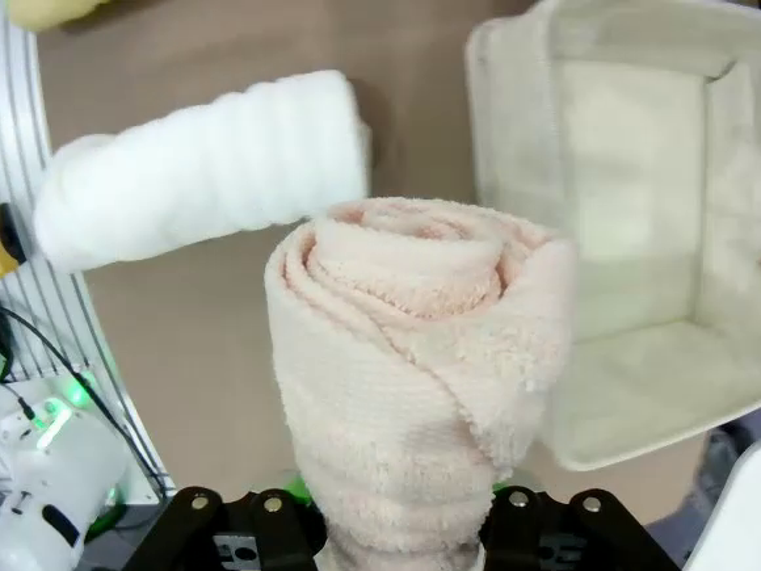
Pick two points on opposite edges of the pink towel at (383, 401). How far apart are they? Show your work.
True size ≈ 5.5 cm
Edge pixels: (282, 395), (543, 411)
Size in the image = √((543 - 282)² + (411 - 395)²) = 261 px
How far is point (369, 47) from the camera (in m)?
0.278
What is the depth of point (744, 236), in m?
0.317
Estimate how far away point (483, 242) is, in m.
0.091
